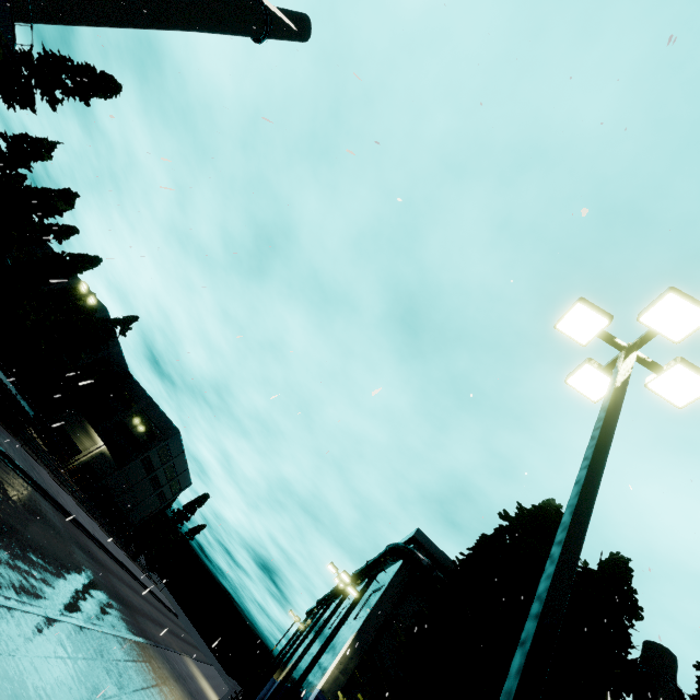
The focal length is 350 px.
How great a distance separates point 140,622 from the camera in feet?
84.8

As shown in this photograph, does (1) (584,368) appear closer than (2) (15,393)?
Yes

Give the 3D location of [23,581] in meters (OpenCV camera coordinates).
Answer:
(-10.01, 7.09, 10.73)

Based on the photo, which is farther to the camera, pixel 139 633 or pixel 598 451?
pixel 139 633

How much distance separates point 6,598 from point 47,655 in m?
1.66

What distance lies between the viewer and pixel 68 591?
47.2 ft

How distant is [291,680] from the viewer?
31.5 m

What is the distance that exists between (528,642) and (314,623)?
5342cm

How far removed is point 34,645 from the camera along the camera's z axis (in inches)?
311

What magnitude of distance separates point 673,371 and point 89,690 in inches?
596

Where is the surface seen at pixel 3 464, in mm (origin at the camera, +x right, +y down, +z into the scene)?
(-18529, 6118, 18734)

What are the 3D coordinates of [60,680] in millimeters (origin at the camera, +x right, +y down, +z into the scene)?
(-6580, 7526, 7961)

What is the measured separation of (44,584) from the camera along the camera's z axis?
12258 millimetres

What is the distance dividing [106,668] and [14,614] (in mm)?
5430

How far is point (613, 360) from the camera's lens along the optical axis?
254 inches

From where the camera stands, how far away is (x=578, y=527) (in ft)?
11.9

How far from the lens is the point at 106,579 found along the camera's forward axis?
24766mm

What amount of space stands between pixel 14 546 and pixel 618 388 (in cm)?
1810

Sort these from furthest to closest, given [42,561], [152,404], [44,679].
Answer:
[152,404]
[42,561]
[44,679]

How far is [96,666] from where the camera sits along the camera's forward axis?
35.0 ft

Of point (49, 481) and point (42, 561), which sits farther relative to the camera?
point (49, 481)

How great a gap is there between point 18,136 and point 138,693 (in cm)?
5700

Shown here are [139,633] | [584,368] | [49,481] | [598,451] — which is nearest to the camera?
[598,451]
